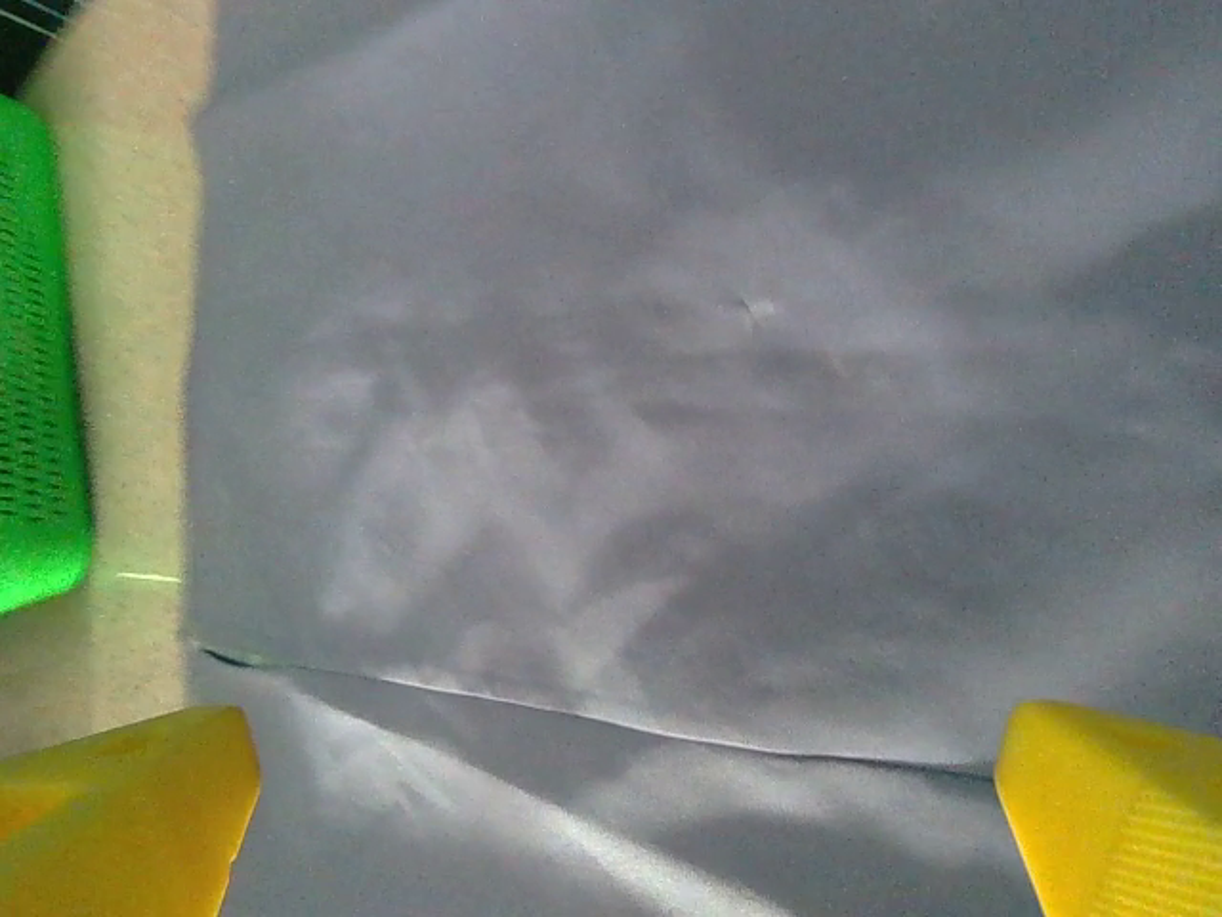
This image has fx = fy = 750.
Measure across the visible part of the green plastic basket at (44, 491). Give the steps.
Real size ≈ 28.6 cm
Opposite edges: (45, 130), (45, 597)
Size in the image = 597 − 130 = 467 px
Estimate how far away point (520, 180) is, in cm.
24.3
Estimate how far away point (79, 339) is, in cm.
44.2
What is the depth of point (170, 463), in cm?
37.5
